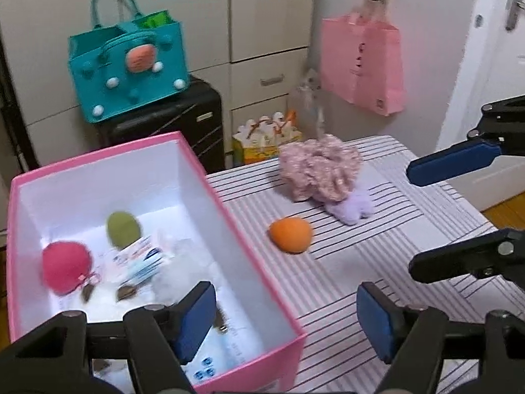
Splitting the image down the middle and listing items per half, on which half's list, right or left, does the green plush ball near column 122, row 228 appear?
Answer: Left
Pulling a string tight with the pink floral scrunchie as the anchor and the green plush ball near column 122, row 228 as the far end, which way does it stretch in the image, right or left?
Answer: Left
